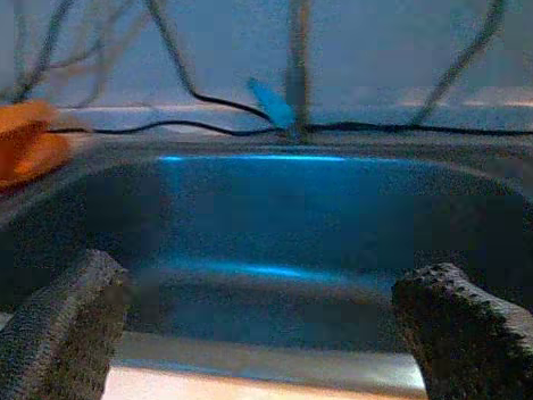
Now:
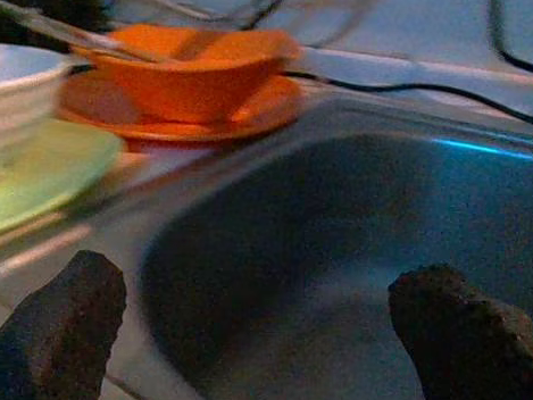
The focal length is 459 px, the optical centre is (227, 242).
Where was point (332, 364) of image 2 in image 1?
[138, 331]
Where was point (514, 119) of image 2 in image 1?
[225, 135]
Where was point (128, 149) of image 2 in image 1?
out of view
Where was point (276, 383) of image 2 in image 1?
hidden
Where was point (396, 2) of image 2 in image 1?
[124, 69]
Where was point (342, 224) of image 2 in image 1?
[123, 231]
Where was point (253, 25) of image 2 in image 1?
[22, 97]
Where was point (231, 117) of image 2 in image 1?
[12, 170]
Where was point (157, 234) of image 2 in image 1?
out of view
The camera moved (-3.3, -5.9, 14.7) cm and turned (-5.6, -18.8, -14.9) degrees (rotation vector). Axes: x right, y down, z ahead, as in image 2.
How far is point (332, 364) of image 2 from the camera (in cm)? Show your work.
Same point in image 1: (138, 331)
Lens distortion: small
Without the rotation = (138, 331) rotated by (5.6, 18.8, 14.9) degrees = (275, 279)
Shift in y = 279 - 364 = -85 px
Pixels from centre = 279 - 242 = 37 px
Depth = (focal length * move down - pixels from centre * move ahead) / shift = (459 * (-5.9) - 37 * 14.7) / (-85) = (-2708.1 - 543.9) / (-85) = -3252 / (-85) = 38.3 cm
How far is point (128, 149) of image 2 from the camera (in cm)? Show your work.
Same point in image 1: out of view, so can't triangulate
Depth by eye ≈ 32.9 cm
